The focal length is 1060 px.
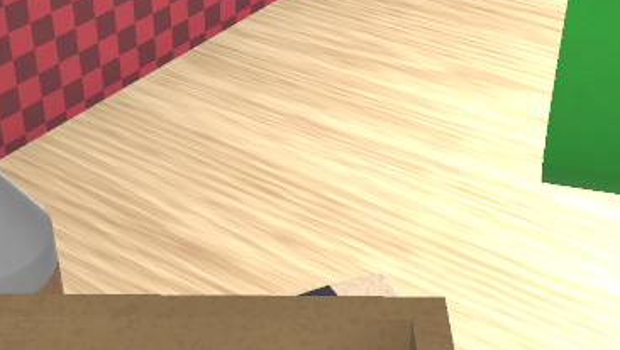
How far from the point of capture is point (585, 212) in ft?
2.195

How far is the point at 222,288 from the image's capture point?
0.604m

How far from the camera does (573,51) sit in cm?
30.6

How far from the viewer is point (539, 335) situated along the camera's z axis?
1.891ft

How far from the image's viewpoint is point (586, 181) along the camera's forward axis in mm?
341
